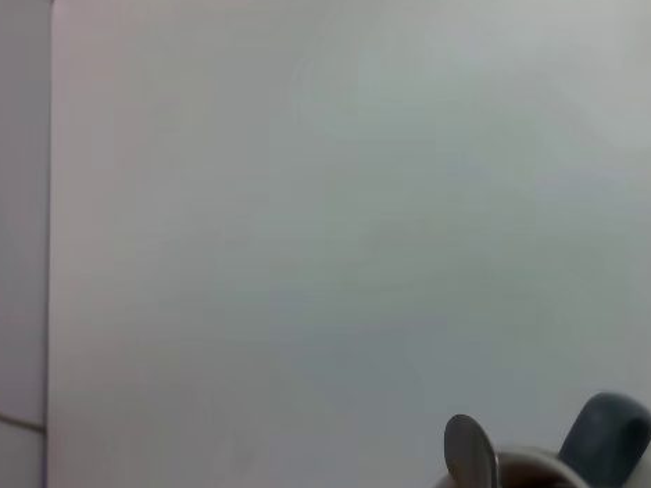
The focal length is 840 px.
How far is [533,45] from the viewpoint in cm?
49.2

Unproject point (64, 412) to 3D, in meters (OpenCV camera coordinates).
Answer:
(-0.166, 0.108, 0.549)

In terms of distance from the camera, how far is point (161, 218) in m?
0.578

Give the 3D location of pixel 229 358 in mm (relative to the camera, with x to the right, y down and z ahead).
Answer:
(-57, 68, 506)

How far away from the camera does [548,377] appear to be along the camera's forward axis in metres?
0.412

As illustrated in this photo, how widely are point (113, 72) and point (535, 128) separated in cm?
34.8

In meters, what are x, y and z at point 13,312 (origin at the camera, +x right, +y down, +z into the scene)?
(-0.208, 0.046, 0.575)

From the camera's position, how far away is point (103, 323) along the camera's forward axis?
0.564m

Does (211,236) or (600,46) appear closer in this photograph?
(600,46)

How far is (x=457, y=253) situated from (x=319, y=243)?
8.9cm

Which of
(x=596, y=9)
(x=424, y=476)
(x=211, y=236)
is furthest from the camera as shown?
(x=211, y=236)

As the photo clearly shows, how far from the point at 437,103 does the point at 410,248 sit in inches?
3.75

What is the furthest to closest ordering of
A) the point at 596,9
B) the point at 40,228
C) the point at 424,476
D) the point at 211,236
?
the point at 40,228
the point at 211,236
the point at 596,9
the point at 424,476

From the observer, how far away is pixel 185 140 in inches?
23.50

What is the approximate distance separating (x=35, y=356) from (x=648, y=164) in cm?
40.6

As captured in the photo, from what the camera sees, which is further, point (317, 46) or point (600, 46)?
point (317, 46)

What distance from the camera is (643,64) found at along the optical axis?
454 millimetres

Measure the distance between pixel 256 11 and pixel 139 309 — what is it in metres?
0.231

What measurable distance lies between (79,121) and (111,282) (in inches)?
6.03

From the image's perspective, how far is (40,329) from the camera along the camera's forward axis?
1.939 ft

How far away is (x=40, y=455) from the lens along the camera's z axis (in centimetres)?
55.0

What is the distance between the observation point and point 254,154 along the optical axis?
1.840 ft

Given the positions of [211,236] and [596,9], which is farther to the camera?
[211,236]
